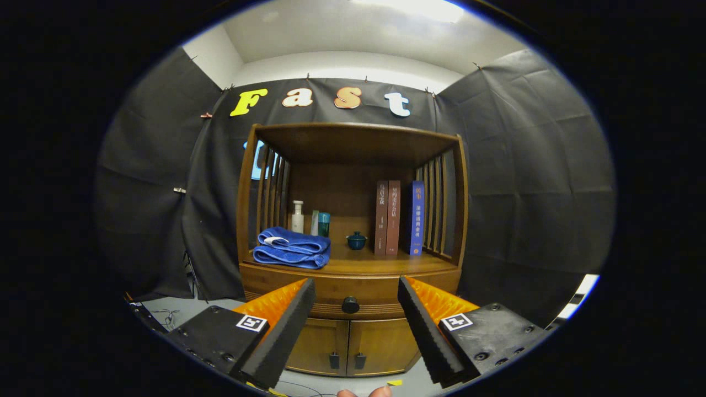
Q: How far away does pixel 278,198 sit from the point where this was shot in centimetres? Leave out the unit.
A: 58.9
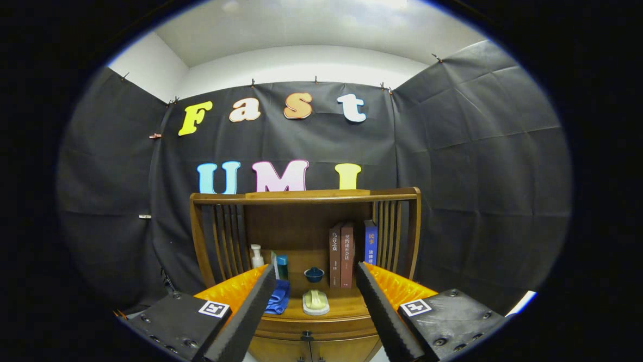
Q: How far away does pixel 352,247 sit from the point where this was shot in centimetres? Leave out the unit.
A: 52.1
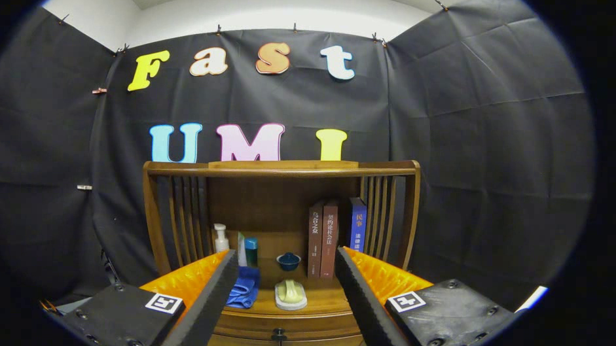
Q: How far away does pixel 268,101 sit from the point where this was shot in centimetres? Leave out the unit.
A: 100.1
